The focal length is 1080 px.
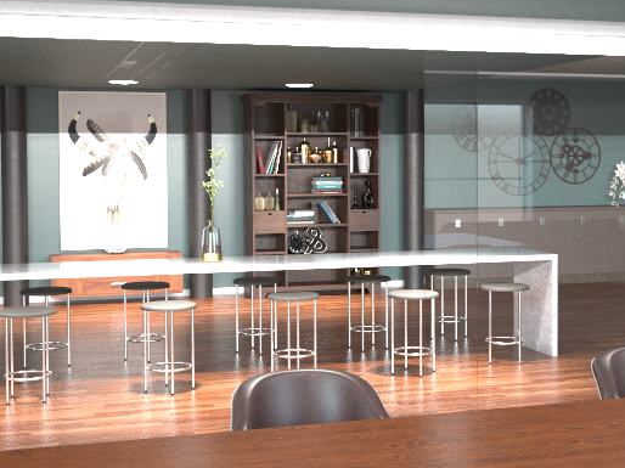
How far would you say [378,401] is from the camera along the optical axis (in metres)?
2.97

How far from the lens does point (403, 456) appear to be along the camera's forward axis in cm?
237

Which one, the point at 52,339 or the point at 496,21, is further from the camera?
the point at 52,339

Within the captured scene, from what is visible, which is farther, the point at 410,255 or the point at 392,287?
the point at 392,287

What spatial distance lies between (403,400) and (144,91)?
18.1ft

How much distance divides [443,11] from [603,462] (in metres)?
3.03

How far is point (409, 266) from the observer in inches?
440

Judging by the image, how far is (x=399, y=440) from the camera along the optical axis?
8.20ft

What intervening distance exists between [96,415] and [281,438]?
11.5 feet

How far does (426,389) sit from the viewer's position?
17.2 feet

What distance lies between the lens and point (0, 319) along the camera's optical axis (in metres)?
9.41

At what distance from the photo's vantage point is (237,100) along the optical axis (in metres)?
10.8

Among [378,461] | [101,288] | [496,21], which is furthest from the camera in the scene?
[101,288]

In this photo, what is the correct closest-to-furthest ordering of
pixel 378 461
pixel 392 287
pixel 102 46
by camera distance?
pixel 378 461 → pixel 102 46 → pixel 392 287

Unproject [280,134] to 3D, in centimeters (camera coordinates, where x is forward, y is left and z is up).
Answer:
(1063, 31, 98)

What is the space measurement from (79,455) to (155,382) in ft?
14.0

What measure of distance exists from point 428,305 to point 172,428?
1.45m

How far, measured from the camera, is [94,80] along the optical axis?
9.44 metres

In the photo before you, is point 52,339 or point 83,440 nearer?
point 83,440

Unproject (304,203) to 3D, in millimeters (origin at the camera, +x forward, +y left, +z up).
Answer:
(10995, 76, 311)

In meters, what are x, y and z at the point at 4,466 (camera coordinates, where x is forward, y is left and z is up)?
(2.36, 0.65, -0.49)

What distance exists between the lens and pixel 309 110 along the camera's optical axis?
1094cm

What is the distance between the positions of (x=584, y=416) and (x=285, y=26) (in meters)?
2.77
